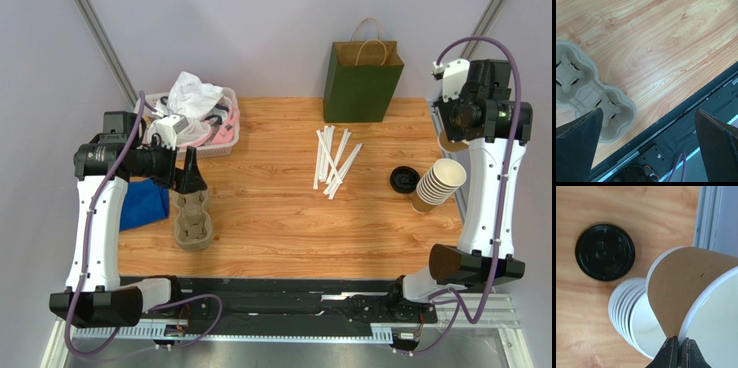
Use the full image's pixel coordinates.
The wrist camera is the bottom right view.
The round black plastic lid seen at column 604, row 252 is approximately 9.1 cm in width.
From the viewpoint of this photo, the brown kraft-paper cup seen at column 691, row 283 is 14.9 cm away.
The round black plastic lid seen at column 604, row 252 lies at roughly 43.4 cm from the camera.
